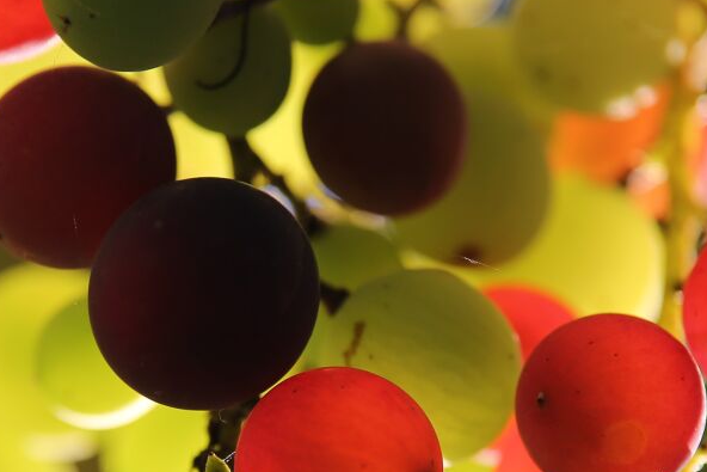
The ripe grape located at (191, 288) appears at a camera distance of 11 centimetres.
